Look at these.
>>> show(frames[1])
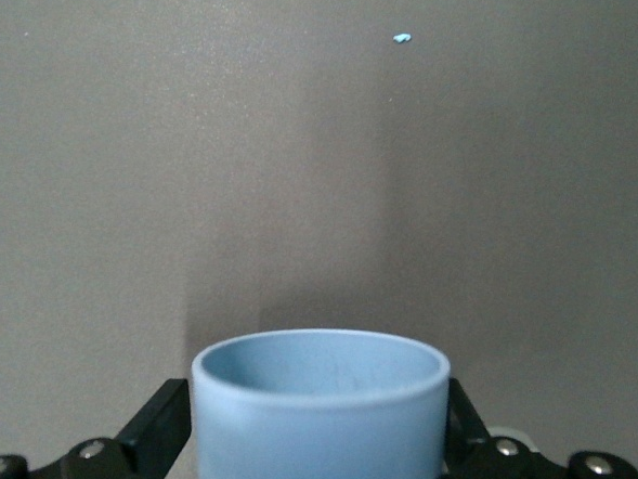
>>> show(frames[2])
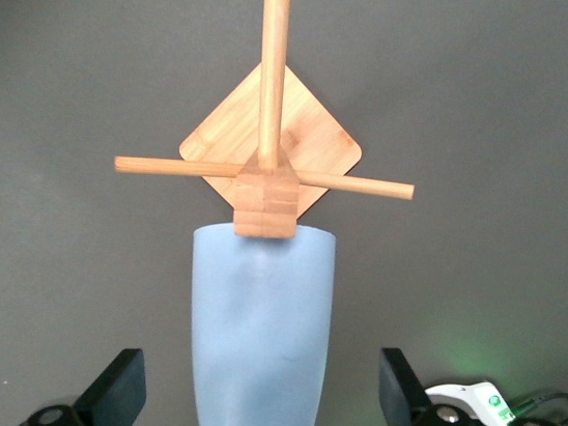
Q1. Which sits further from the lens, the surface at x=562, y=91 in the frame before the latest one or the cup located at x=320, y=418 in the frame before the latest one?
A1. The surface at x=562, y=91 in the frame before the latest one is the more distant one.

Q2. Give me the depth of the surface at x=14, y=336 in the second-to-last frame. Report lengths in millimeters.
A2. The camera is 173 mm from the surface at x=14, y=336 in the second-to-last frame.

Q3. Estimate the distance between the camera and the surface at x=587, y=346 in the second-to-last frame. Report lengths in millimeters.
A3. Depth: 164 mm.

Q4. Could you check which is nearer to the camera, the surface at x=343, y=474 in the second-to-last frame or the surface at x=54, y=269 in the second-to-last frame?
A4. Closer: the surface at x=343, y=474 in the second-to-last frame

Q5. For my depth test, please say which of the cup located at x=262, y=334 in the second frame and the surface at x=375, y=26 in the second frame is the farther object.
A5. My answer is the surface at x=375, y=26 in the second frame.

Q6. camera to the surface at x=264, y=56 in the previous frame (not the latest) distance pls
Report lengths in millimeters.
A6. About 183 mm from the camera.

